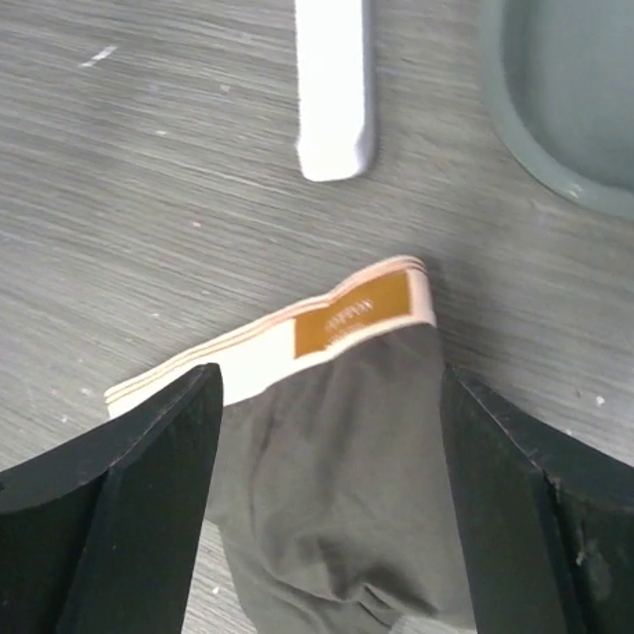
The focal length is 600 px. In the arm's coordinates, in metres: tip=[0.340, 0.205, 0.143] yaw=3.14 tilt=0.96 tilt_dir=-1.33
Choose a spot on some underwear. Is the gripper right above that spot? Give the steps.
Underwear: pixel (331, 512)
Going straight down, the gripper lands at: (399, 366)
Error right in the image ≈ -0.028 m
Error up in the image ≈ -0.058 m
Image right, in the arm's axes = (cos(yaw), sin(yaw)) = (cos(3.14), sin(3.14)) = (-1.000, 0.002)
Image up, in the arm's axes = (-sin(yaw), cos(yaw)) = (-0.002, -1.000)
Move = error right × image right + error up × image up = -0.028 × (-1.000, 0.002) + (-0.058) × (-0.002, -1.000) = (0.028, 0.058) m
Target = tip + move = (0.340, 0.205) + (0.028, 0.058) = (0.368, 0.263) m
Distance to move = √(0.028² + 0.058²) = 0.064 m
Lined up (within 0.02 m)? 0.064 ≥ 0.02, so no
